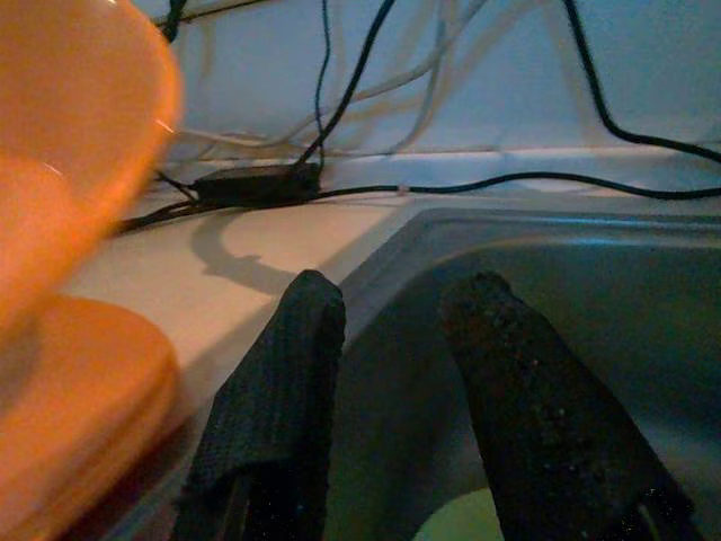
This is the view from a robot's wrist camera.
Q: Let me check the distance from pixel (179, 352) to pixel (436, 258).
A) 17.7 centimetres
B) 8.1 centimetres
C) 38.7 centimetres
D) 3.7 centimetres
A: A) 17.7 centimetres
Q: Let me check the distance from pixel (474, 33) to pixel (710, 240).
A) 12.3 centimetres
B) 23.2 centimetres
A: B) 23.2 centimetres
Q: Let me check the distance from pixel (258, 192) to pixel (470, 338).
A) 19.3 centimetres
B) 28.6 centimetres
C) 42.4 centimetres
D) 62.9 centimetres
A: C) 42.4 centimetres
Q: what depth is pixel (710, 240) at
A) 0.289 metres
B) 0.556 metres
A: A) 0.289 metres
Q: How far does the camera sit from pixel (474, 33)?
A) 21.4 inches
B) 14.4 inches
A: B) 14.4 inches
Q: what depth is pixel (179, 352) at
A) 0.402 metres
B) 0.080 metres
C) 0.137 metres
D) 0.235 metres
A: D) 0.235 metres
